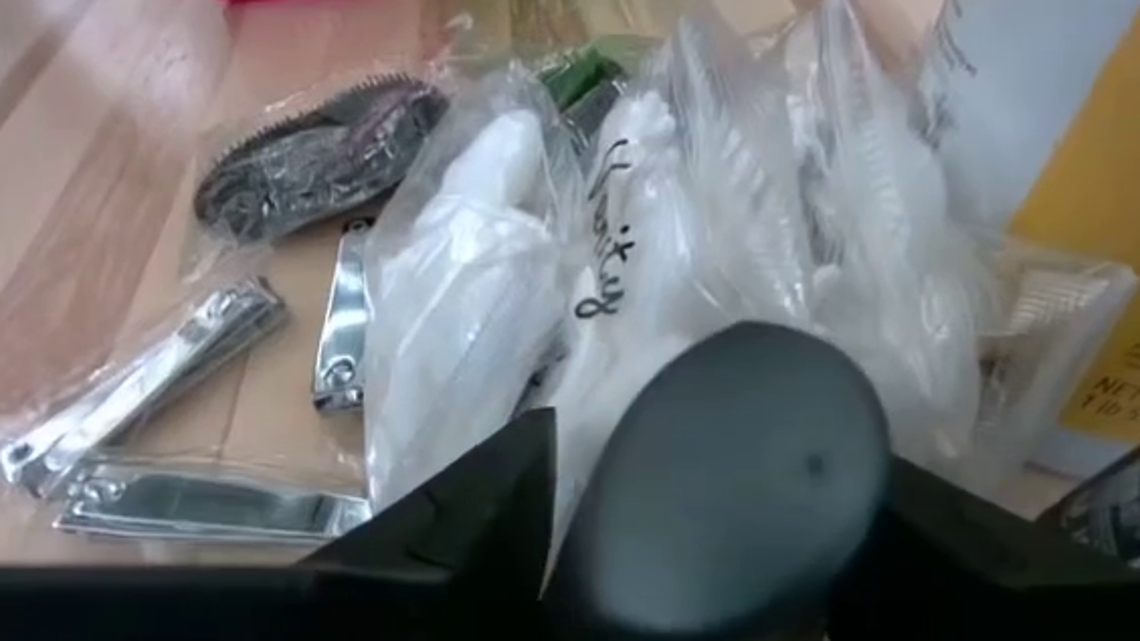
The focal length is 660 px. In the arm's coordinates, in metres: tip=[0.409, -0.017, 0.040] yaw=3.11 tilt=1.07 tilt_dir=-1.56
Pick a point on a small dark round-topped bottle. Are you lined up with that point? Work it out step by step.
Small dark round-topped bottle: at (738, 458)
Spot straight below the gripper: (671, 551)
Error right in the image ≈ 0.006 m
Error up in the image ≈ -0.022 m (measured parallel to the ground, though from here the point appears above the landing spot)
Image right, in the arm's axes = (cos(yaw), sin(yaw)) = (cos(3.11), sin(3.11)) = (-1.000, 0.032)
Image up, in the arm's axes = (-sin(yaw), cos(yaw)) = (-0.032, -1.000)
Move = error right × image right + error up × image up = 0.006 × (-1.000, 0.032) + (-0.022) × (-0.032, -1.000) = (-0.005, 0.022) m
Target = tip + move = (0.409, -0.017) + (-0.005, 0.022) = (0.404, 0.005) m
Length of the move = √((-0.005)² + 0.022²) = 0.023 m
Lined up (within 0.02 m)? 0.023 ≥ 0.02, so no
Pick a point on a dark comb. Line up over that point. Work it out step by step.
Dark comb: at (306, 156)
Spot straight below the gripper: (671, 551)
Error right in the image ≈ -0.127 m
Error up in the image ≈ 0.145 m
Image right, in the arm's axes = (cos(yaw), sin(yaw)) = (cos(3.11), sin(3.11)) = (-1.000, 0.032)
Image up, in the arm's axes = (-sin(yaw), cos(yaw)) = (-0.032, -1.000)
Move = error right × image right + error up × image up = -0.127 × (-1.000, 0.032) + 0.145 × (-0.032, -1.000) = (0.122, -0.149) m
Target = tip + move = (0.409, -0.017) + (0.122, -0.149) = (0.531, -0.166) m
Length of the move = √(0.122² + (-0.149)²) = 0.193 m
Already lined up (within 0.02 m)? 0.193 ≥ 0.02, so no
